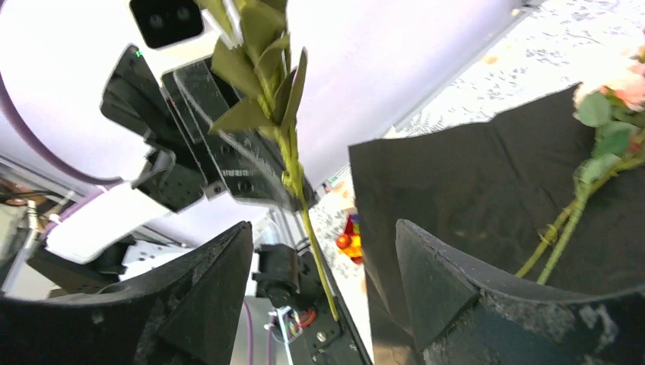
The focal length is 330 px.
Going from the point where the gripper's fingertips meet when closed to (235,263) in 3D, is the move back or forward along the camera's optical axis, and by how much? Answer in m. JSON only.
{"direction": "back", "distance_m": 0.032}

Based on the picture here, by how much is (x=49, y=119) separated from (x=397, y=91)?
71.5 centimetres

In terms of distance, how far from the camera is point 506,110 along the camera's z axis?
22.67 inches

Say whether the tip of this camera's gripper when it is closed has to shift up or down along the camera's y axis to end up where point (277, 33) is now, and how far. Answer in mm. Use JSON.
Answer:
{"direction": "up", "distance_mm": 78}

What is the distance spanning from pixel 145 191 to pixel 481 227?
454 mm

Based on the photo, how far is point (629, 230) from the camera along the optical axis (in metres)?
0.378

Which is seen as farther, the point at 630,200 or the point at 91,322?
the point at 630,200

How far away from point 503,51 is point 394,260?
491 millimetres

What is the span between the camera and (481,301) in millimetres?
66

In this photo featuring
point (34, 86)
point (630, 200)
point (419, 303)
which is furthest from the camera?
point (34, 86)

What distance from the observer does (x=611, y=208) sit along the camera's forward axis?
1.312 feet

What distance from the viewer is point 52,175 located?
64.8 cm

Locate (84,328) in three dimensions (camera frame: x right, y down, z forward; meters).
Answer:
(-0.036, 0.021, 0.049)

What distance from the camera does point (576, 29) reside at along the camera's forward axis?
582mm

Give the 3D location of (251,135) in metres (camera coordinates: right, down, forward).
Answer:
(-0.047, -0.032, 0.208)

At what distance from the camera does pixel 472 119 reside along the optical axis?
618 mm

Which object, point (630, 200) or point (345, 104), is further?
point (345, 104)

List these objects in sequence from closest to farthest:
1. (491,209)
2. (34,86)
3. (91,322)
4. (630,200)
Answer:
(91,322) → (630,200) → (491,209) → (34,86)

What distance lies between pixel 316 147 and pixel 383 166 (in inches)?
10.08

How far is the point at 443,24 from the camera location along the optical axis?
0.734 metres

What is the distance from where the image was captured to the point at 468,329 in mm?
72

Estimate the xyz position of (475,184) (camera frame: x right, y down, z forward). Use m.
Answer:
(0.245, -0.003, 0.535)

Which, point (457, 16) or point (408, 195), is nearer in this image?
point (408, 195)

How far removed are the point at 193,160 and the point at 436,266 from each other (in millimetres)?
290

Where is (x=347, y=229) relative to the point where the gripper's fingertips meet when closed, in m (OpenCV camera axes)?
(0.040, 0.060, 0.453)

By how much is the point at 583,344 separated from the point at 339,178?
29.59 inches

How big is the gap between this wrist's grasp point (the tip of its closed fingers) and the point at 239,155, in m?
0.101
